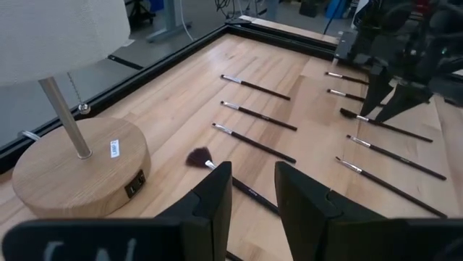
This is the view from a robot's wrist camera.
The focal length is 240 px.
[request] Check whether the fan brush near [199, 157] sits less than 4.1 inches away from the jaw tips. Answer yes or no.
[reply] no
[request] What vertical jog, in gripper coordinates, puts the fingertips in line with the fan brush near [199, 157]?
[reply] 3.4 inches down
